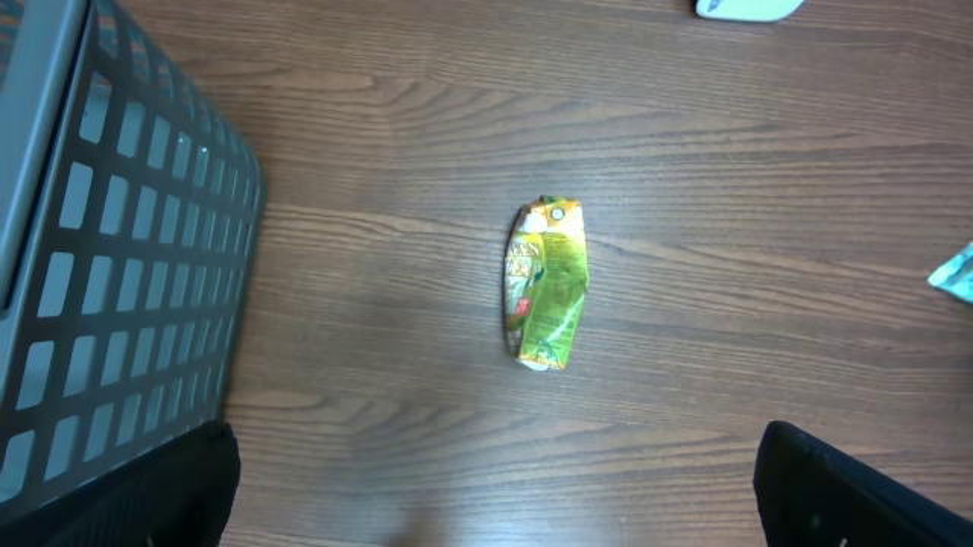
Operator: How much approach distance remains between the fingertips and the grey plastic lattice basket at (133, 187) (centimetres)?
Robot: 15.3 centimetres
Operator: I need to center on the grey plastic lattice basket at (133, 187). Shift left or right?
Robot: Left
